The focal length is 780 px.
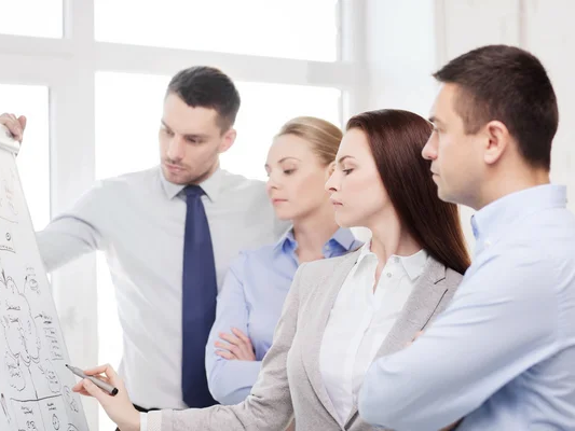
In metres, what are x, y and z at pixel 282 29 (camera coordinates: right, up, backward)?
(-0.02, 0.85, -3.54)

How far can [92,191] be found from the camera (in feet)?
8.88

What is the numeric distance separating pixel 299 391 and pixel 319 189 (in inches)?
34.4

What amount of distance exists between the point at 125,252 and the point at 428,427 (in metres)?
1.53

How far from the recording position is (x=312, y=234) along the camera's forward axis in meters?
2.56

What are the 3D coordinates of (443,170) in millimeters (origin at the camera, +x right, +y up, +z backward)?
(294, 84, -1461)

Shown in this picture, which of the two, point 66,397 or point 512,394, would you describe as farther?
point 66,397

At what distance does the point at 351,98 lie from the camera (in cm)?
364

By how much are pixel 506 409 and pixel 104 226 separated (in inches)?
65.7

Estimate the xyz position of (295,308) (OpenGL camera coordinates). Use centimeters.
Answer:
(2, -24, -199)

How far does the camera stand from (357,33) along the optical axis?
3667 mm

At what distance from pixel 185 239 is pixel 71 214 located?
1.30 ft

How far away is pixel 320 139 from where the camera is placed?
8.48 ft

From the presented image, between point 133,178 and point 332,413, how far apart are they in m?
1.32

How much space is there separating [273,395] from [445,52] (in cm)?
179

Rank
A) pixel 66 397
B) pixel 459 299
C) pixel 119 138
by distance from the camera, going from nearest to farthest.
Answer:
pixel 459 299 → pixel 66 397 → pixel 119 138

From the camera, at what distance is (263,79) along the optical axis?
339 centimetres

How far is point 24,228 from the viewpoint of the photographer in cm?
201

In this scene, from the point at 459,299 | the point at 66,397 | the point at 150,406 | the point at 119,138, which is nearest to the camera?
the point at 459,299

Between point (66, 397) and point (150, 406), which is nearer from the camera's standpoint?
point (66, 397)

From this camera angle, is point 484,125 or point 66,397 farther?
point 66,397

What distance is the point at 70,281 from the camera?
2.95 metres

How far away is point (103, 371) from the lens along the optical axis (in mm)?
1908
